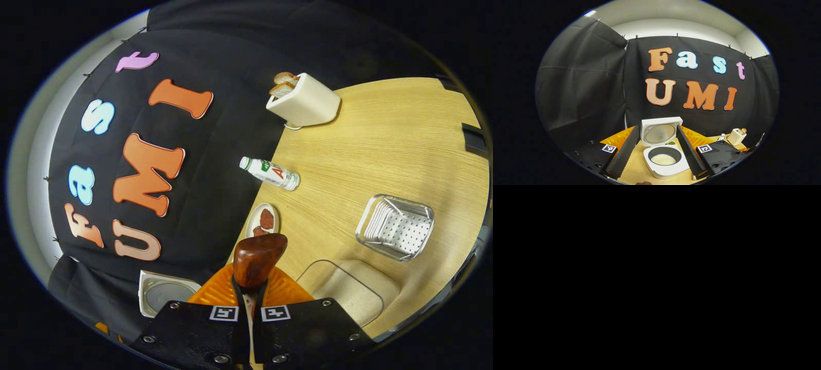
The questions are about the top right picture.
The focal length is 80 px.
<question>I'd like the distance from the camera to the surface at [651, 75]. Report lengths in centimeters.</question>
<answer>87.7 cm.</answer>
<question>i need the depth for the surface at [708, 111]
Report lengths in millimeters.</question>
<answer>756 mm.</answer>
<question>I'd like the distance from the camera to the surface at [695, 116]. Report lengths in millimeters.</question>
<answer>786 mm.</answer>
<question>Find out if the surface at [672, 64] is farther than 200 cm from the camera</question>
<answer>No.</answer>
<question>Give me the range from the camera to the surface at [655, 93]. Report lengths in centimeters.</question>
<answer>87.6 cm.</answer>
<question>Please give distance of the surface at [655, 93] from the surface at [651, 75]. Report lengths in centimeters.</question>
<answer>22.6 cm.</answer>
